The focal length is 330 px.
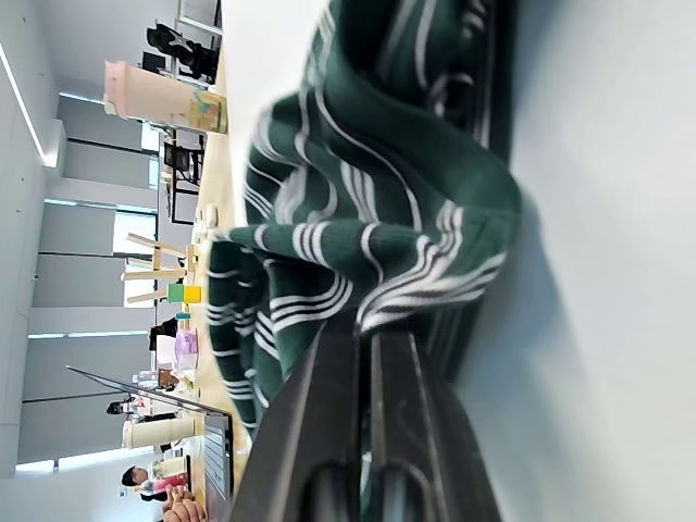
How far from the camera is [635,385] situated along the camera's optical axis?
3.02 inches

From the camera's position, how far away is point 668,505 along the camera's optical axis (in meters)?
0.070

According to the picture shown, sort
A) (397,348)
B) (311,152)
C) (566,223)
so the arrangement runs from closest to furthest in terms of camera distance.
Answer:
1. (397,348)
2. (566,223)
3. (311,152)

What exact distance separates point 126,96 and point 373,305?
0.677m

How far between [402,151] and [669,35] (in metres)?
0.065

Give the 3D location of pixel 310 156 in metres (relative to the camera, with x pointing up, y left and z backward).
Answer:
(0.054, 0.019, -0.138)

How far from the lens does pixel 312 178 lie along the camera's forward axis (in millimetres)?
140

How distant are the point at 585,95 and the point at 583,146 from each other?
0.014 meters

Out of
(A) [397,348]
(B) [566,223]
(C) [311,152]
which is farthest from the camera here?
(C) [311,152]

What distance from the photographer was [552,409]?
93mm

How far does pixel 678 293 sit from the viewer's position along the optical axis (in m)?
0.070

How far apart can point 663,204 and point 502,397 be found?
0.219ft

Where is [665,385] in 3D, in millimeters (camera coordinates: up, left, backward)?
(-22, -68, -72)

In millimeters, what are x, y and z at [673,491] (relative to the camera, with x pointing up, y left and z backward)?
(-45, -69, -70)

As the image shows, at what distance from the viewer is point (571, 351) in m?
0.088

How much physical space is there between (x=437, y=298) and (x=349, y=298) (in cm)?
3.3

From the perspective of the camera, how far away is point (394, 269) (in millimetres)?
88

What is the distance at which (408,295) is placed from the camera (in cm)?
7.8

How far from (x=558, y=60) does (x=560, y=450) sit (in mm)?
109

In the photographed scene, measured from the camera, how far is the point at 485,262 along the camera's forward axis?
8.0cm

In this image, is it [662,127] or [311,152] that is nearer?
[662,127]

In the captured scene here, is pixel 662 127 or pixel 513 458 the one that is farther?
pixel 513 458
